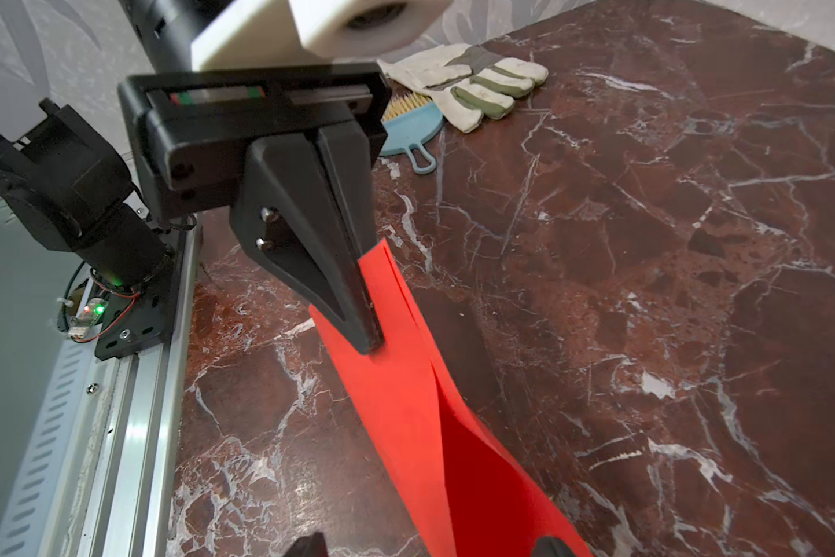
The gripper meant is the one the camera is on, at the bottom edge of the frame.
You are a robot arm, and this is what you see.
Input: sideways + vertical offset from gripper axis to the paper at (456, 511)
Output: right: 1.0 cm and down: 2.7 cm
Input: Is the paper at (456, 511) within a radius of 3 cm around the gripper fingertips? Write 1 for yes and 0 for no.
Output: 0
